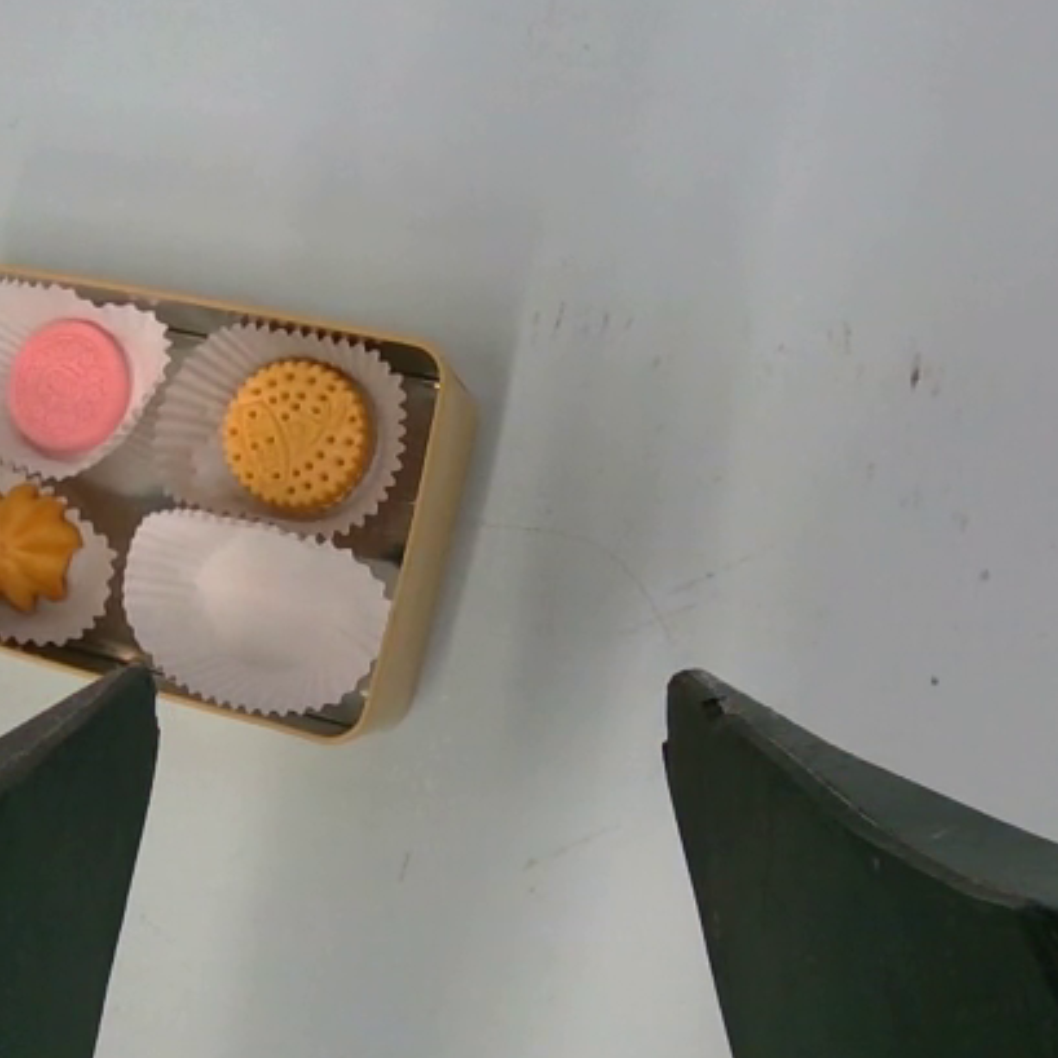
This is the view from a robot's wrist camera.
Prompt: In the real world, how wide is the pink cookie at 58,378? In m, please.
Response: That'd be about 0.046 meters.

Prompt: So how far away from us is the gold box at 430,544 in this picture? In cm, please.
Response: 30.1 centimeters, roughly.

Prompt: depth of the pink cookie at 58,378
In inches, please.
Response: About 13.5 inches from the camera.

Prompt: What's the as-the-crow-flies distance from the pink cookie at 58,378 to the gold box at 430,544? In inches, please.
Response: About 5.7 inches, straight-line.

